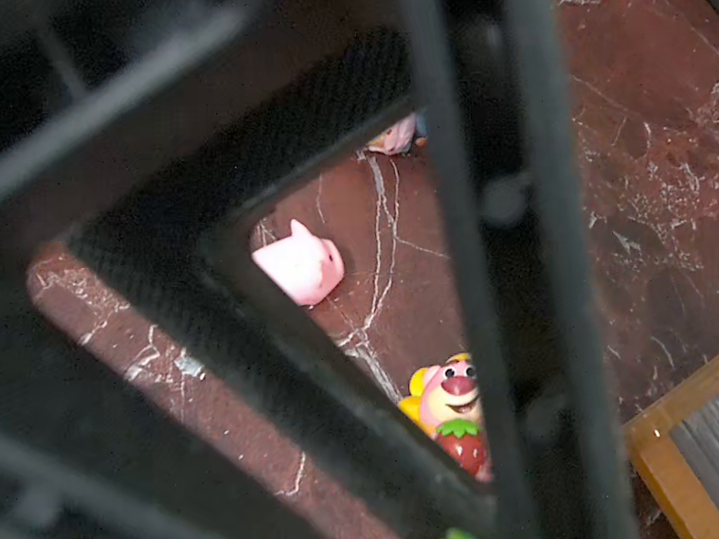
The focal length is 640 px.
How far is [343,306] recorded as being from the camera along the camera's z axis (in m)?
0.318

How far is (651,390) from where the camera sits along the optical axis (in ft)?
0.990

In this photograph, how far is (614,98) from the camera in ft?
1.244

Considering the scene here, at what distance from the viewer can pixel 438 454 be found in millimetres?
84

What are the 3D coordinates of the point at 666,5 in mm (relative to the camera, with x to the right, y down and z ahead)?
(219, -175, 416)

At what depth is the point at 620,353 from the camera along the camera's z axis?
0.310 metres

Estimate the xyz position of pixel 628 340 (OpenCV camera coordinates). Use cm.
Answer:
(14.0, 3.4, 31.2)

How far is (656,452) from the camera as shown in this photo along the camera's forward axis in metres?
0.269

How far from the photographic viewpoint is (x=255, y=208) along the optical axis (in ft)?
0.289

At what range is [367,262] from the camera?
1.078 ft

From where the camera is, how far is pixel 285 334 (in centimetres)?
8.8

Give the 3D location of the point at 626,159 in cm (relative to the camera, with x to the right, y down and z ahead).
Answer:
(16.2, -6.2, 36.0)
